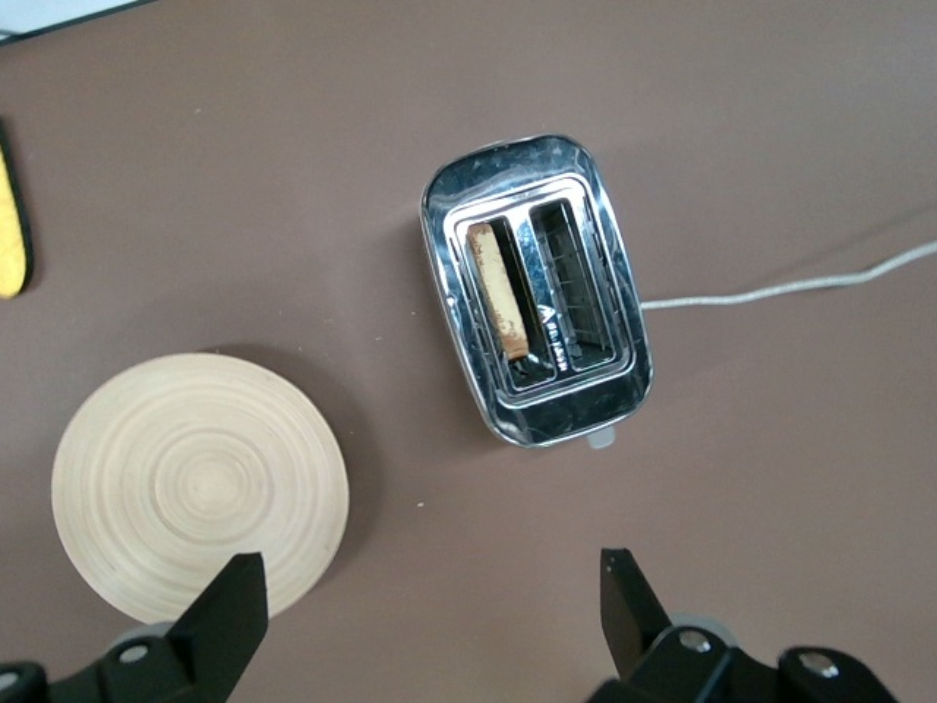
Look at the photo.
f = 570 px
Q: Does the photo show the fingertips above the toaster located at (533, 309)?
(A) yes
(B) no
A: (B) no
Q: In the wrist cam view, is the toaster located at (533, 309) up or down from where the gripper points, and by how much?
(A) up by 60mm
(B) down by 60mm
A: (A) up by 60mm
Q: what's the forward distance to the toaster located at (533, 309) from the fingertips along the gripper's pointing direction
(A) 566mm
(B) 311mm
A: (B) 311mm
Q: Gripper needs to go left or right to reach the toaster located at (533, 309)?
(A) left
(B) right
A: (B) right
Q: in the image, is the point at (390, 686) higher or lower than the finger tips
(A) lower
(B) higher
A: (A) lower
